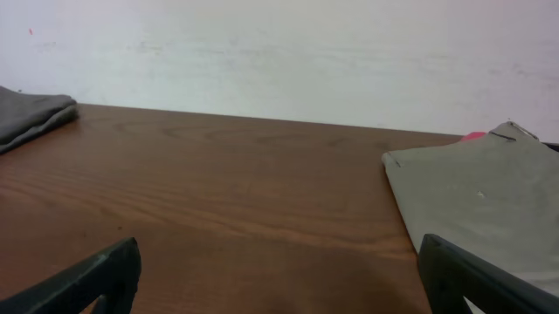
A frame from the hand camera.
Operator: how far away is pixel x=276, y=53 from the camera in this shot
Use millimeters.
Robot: 547
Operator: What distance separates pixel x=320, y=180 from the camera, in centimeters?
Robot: 42.6
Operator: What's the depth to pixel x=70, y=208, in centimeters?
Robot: 37.5
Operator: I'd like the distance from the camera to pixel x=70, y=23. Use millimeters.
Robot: 606
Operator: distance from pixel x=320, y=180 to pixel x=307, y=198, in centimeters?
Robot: 4.5
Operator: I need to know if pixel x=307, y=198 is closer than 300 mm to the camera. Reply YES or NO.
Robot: NO.
